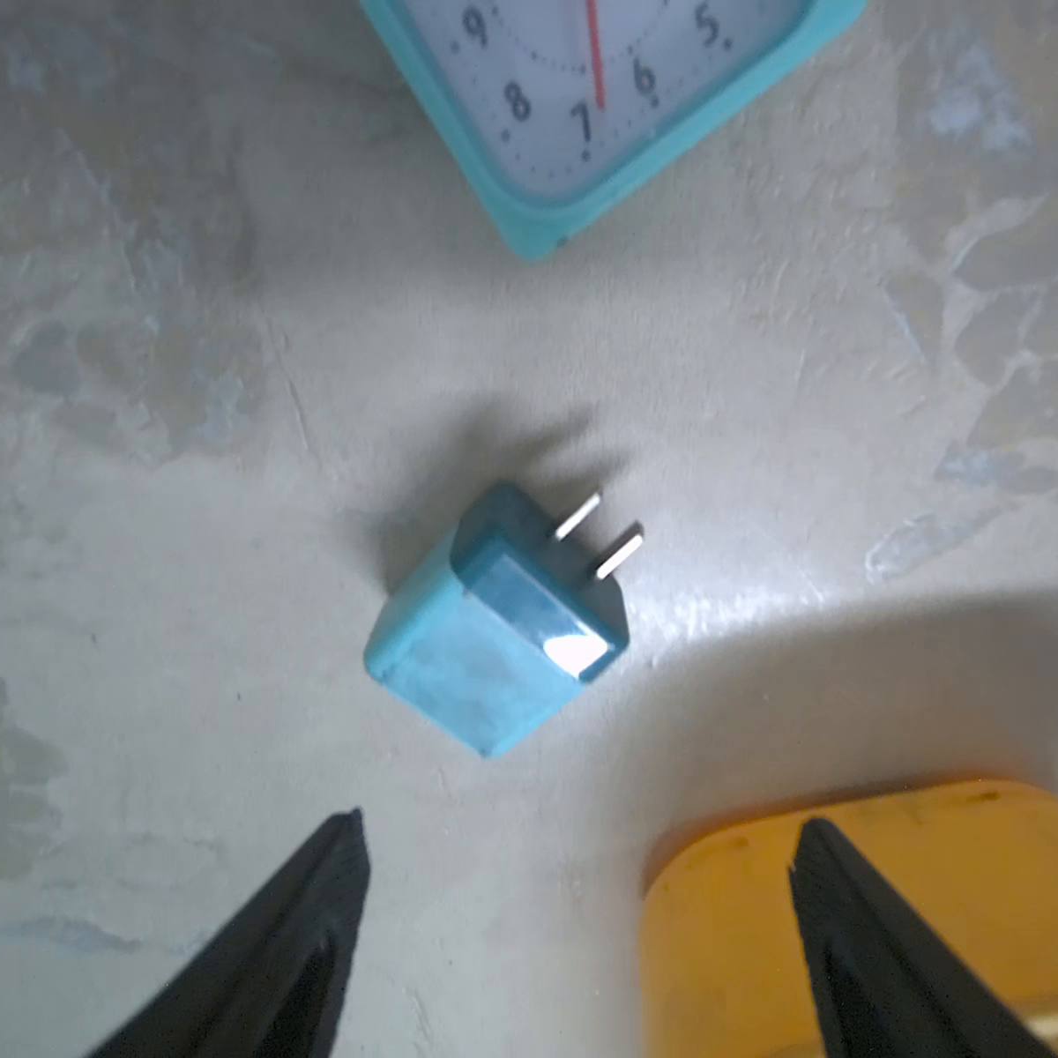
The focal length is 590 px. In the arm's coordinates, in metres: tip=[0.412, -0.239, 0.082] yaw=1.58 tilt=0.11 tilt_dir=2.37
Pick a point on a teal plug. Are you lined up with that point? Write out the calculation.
Teal plug: at (499, 629)
Going straight down, the gripper lands at: (582, 709)
Offset right in the image ≈ -0.016 m
Offset up in the image ≈ 0.018 m
Image right, in the arm's axes = (cos(yaw), sin(yaw)) = (cos(1.58), sin(1.58)) = (-0.009, 1.000)
Image up, in the arm's axes = (-sin(yaw), cos(yaw)) = (-1.000, -0.009)
Move = offset right · image right + offset up · image up = -0.016 · (-0.009, 1.000) + 0.018 · (-1.000, -0.009) = (-0.018, -0.016) m
New position = tip + move = (0.412, -0.239) + (-0.018, -0.016) = (0.394, -0.255) m
Distance to move = √((-0.018)² + (-0.016)²) = 0.024 m
Lined up (within 0.02 m)? 0.024 ≥ 0.02, so no
